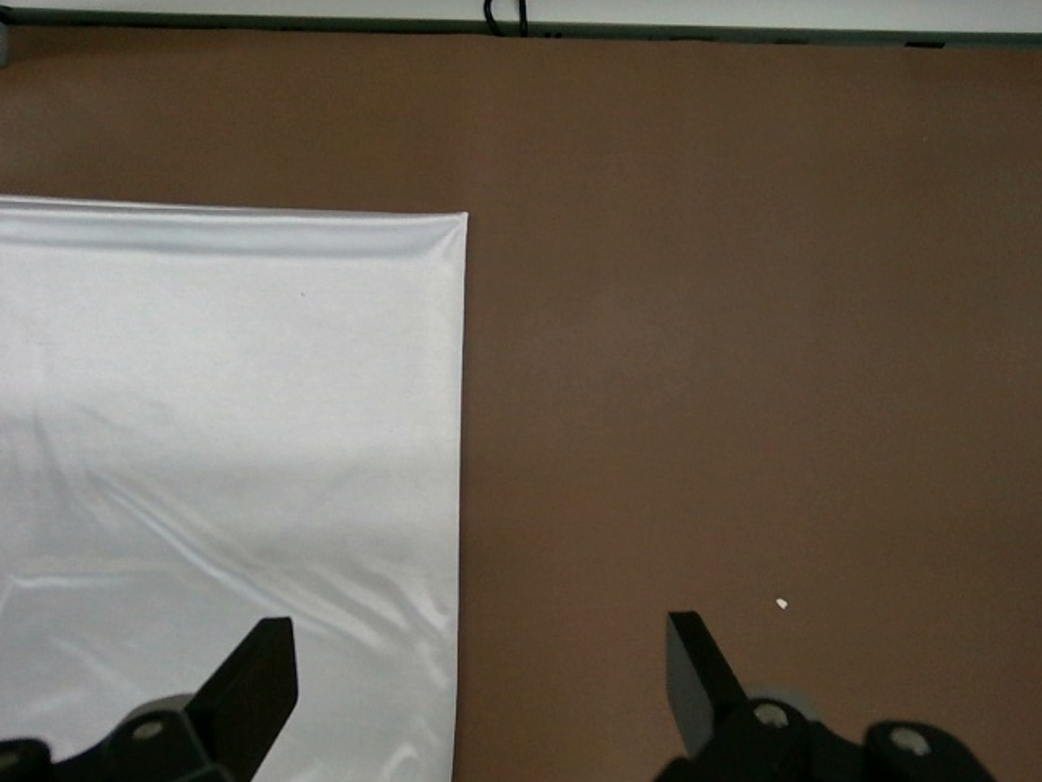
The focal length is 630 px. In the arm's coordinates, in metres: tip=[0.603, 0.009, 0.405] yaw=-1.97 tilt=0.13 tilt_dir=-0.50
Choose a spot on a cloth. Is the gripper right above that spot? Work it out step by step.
Cloth: at (210, 408)
Going straight down, the gripper lands at: (503, 467)
Offset right in the image ≈ -0.246 m
Offset up in the image ≈ 0.054 m
Image right, in the arm's axes = (cos(yaw), sin(yaw)) = (cos(-1.97), sin(-1.97)) = (-0.389, -0.921)
Image up, in the arm's axes = (-sin(yaw), cos(yaw)) = (0.921, -0.389)
Move = offset right × image right + offset up × image up = -0.246 × (-0.389, -0.921) + 0.054 × (0.921, -0.389) = (0.145, 0.206) m
Target = tip + move = (0.603, 0.009) + (0.145, 0.206) = (0.748, 0.215) m
Distance to move = √(0.145² + 0.206²) = 0.252 m
Lined up (within 0.02 m)? 0.252 ≥ 0.02, so no
